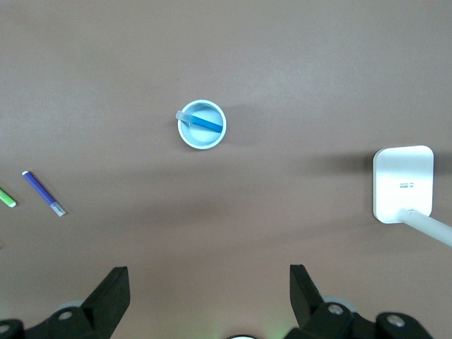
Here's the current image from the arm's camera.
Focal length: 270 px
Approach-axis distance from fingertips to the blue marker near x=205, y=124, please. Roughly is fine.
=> approx. 400 millimeters
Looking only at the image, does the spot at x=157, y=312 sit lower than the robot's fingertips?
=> yes
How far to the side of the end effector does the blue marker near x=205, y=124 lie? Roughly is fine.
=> 29 millimeters to the left
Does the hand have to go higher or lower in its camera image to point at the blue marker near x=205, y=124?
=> up
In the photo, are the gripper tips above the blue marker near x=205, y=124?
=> no
